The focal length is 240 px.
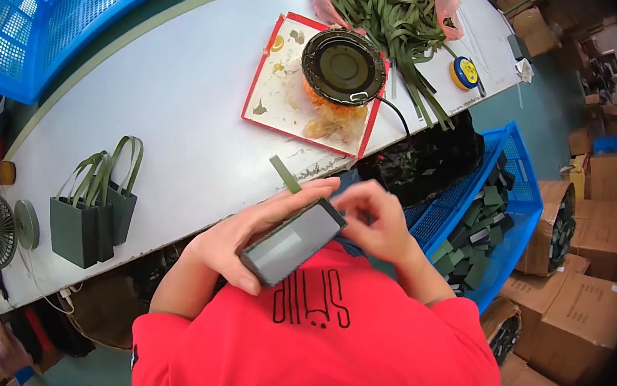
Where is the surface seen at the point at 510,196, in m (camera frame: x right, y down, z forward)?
(1.149, 0.039, 0.971)

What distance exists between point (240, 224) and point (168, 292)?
181mm

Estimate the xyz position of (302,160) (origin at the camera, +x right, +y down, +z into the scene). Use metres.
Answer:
(-0.009, -0.049, 0.357)

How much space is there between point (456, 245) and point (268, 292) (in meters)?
0.83

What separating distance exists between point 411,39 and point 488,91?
0.25 meters

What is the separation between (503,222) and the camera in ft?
2.89

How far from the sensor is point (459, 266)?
83.2cm

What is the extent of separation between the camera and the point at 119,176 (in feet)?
0.97

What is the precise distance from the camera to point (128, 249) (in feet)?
1.03

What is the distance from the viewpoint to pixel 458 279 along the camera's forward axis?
0.82 meters

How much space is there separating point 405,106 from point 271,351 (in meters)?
0.42

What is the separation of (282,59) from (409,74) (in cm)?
23.0

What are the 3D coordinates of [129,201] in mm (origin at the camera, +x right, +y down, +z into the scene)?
(-283, 17, 297)

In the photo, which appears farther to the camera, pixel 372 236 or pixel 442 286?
pixel 442 286

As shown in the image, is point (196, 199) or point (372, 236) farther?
point (196, 199)

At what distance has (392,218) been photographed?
25.3 centimetres

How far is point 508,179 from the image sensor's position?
93.7 centimetres

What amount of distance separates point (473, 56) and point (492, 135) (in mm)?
609

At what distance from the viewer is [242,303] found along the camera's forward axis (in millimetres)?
230

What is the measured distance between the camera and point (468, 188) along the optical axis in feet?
2.39
